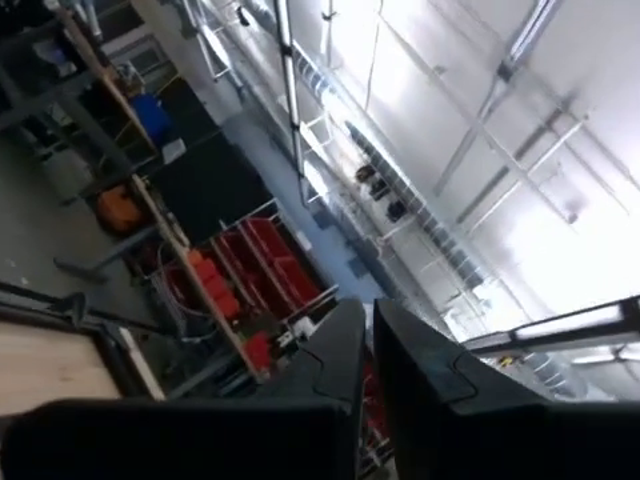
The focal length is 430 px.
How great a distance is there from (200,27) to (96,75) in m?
1.834

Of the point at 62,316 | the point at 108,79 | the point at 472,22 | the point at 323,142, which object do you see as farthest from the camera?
the point at 323,142

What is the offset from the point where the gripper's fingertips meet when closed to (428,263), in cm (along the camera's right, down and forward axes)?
(85.0, 16.6, 329.0)

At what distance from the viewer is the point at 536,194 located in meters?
2.178

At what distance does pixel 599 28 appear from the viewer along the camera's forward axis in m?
1.584

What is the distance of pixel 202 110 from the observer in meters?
3.819

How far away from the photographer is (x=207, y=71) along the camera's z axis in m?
4.497

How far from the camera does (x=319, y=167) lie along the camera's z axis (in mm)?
4086

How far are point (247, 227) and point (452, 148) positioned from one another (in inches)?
69.04

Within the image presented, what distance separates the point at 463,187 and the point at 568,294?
93.1 centimetres

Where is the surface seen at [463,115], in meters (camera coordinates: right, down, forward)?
(0.814, -0.707, 2.423)

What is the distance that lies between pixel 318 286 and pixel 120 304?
1.550 meters

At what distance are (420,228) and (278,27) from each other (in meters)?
1.863

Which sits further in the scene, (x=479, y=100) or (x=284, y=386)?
(x=479, y=100)

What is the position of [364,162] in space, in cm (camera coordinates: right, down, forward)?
(37.7, -65.2, 361.4)

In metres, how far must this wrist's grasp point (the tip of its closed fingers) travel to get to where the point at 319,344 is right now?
0.035

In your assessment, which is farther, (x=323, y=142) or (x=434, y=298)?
(x=323, y=142)

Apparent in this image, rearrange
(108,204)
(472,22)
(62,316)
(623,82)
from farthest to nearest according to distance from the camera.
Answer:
(108,204)
(472,22)
(623,82)
(62,316)

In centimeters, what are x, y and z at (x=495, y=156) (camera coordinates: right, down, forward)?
(100.4, -47.6, 243.5)

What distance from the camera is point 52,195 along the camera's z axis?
350.7cm

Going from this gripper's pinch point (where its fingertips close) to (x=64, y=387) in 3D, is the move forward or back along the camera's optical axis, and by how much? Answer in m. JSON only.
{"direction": "forward", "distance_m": 0.444}

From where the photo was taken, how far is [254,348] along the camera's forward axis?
9.926 feet

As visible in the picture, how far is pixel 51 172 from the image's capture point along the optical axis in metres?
3.725

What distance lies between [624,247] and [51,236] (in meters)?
3.427

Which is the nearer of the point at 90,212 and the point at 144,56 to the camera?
the point at 90,212

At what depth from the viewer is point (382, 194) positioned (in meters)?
3.583

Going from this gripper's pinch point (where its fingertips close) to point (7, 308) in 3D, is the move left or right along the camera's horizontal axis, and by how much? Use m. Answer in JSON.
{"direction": "left", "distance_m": 0.393}
